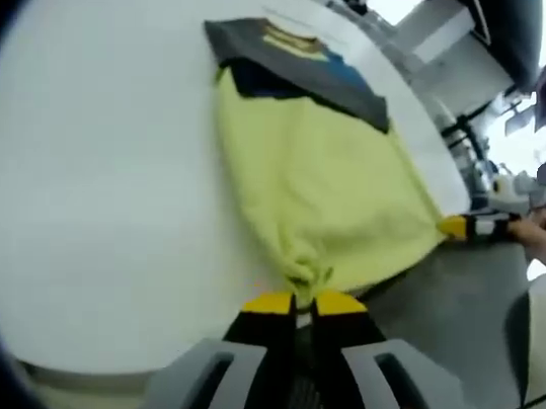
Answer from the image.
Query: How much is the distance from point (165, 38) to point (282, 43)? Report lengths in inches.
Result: 7 inches
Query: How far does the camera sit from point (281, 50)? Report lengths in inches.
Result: 10 inches
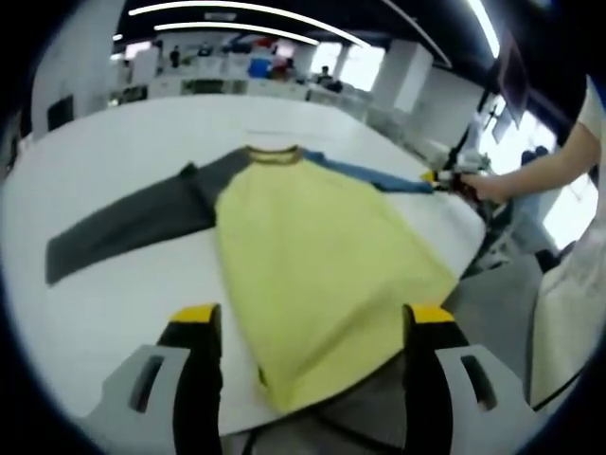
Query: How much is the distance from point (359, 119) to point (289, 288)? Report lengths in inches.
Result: 103 inches
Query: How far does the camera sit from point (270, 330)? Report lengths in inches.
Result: 6 inches
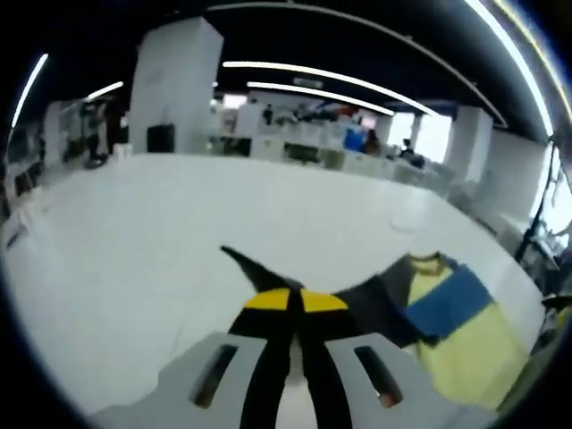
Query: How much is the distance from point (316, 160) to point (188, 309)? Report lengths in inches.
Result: 132 inches
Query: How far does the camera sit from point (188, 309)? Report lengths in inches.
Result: 8 inches
